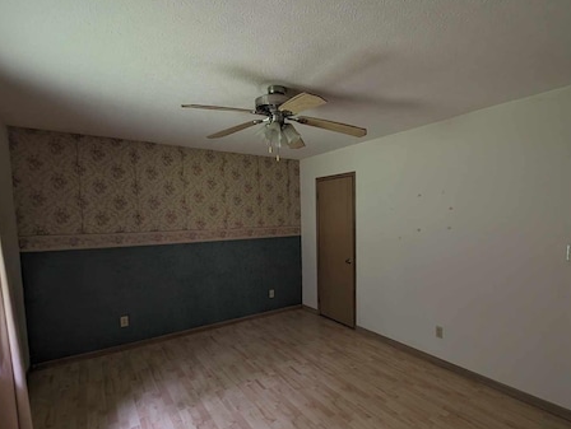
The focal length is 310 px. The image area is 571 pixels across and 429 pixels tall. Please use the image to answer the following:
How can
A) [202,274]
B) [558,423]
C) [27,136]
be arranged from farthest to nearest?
[202,274]
[27,136]
[558,423]

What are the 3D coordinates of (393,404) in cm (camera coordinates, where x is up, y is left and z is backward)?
(-154, -88, -231)

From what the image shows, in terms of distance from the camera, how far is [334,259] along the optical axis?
14.2 ft

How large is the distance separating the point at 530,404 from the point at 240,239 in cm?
370

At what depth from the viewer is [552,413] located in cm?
199

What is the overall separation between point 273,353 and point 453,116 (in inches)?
120

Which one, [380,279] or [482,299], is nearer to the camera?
[482,299]

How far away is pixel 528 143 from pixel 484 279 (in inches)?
45.7

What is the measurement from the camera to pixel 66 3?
1.47 metres

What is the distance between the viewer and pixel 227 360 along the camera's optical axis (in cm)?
331

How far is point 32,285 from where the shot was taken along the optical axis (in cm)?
344

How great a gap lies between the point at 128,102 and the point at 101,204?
1571mm

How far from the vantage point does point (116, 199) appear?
3813 millimetres

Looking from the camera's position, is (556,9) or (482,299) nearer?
(556,9)

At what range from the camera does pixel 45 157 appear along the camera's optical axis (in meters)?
3.52

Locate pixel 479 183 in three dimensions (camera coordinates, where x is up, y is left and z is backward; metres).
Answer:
(0.26, -1.72, -2.56)

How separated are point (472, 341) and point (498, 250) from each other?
0.88 meters

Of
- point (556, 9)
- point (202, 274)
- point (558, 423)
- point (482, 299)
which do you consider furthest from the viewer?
point (202, 274)

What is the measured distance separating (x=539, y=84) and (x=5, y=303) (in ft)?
12.0

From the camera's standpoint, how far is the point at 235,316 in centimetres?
446

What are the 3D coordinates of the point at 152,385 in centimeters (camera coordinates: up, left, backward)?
(-159, 120, -294)

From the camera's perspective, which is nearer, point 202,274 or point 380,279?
point 380,279

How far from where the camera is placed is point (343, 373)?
9.34 feet
